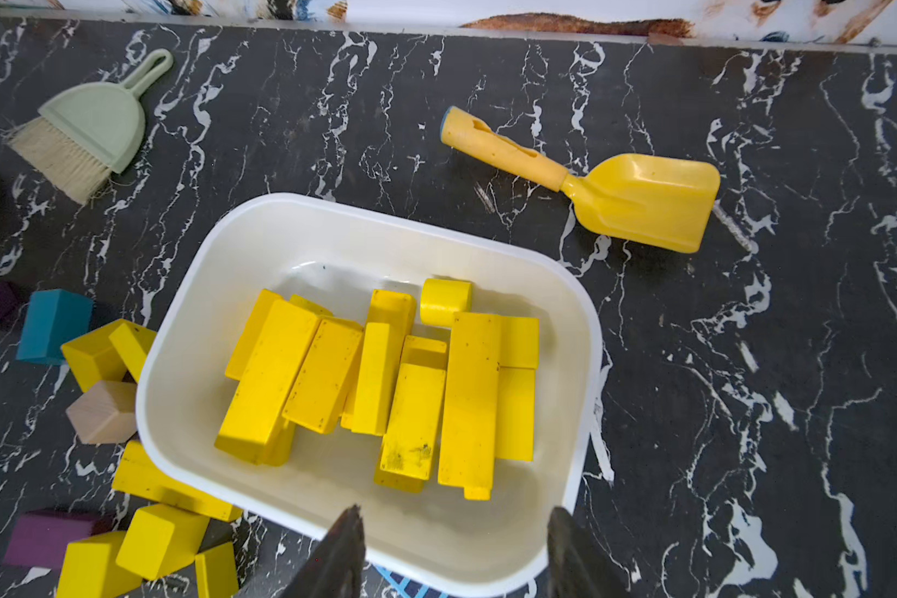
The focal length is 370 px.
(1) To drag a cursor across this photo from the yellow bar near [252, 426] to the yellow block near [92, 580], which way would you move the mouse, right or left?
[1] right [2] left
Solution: 2
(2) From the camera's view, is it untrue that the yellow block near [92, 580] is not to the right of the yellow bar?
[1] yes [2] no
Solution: 2
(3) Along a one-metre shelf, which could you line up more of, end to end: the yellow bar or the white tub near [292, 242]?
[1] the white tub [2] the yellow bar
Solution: 2
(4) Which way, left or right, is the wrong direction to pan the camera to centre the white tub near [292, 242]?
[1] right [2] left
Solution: 1
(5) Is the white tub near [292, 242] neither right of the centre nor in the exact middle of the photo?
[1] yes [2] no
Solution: 1
